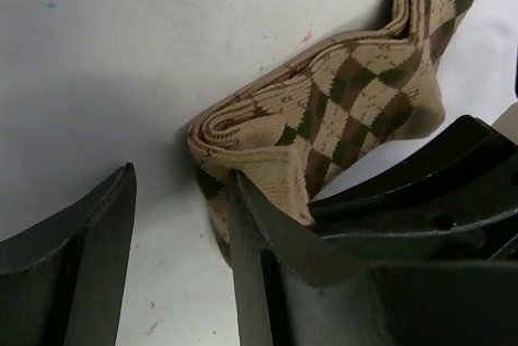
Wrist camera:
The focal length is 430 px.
(1) depth from camera for the tan sock
[A] 10 cm
[B] 5 cm
[C] 3 cm
[D] 20 cm
Solution: D
(2) How far should the hand move laterally to line up with the tan sock?
[A] 8 cm to the left
[B] 8 cm to the right
Solution: B
